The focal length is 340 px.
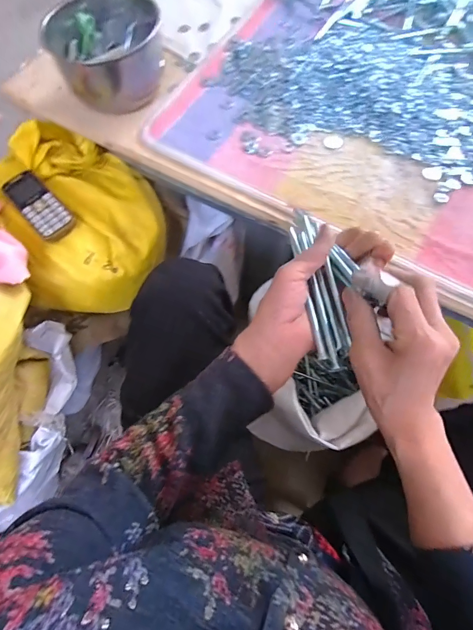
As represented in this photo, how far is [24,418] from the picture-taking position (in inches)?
20.82

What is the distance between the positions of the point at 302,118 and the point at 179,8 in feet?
1.188

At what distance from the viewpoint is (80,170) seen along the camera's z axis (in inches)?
23.11

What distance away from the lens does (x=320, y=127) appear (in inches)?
20.12

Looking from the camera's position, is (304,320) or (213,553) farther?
(304,320)

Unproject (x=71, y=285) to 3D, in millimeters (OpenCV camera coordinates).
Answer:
(-259, -46, 529)

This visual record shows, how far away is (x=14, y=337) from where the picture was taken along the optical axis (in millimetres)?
444

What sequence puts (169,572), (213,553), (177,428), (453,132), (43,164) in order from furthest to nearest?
(43,164)
(453,132)
(177,428)
(213,553)
(169,572)

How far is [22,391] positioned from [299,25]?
0.777 m

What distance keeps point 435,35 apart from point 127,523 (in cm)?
80.2

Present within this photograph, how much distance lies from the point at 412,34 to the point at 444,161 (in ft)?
0.858

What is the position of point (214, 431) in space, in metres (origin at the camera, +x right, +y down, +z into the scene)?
(-0.021, 0.108, 0.317)

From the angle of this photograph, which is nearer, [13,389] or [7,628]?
[7,628]

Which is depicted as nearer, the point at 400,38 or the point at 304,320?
the point at 304,320

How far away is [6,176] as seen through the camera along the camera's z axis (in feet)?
1.809

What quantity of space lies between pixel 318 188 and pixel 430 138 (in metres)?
0.177

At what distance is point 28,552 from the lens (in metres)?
0.209

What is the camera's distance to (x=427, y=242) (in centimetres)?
43.4

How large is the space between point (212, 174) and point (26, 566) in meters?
0.451

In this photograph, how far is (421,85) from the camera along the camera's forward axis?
1.638ft

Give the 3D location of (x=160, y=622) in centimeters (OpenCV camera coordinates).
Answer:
(-4.4, 17.5, 19.3)

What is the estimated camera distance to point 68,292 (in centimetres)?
53.5

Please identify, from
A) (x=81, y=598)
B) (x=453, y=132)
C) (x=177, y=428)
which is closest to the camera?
(x=81, y=598)
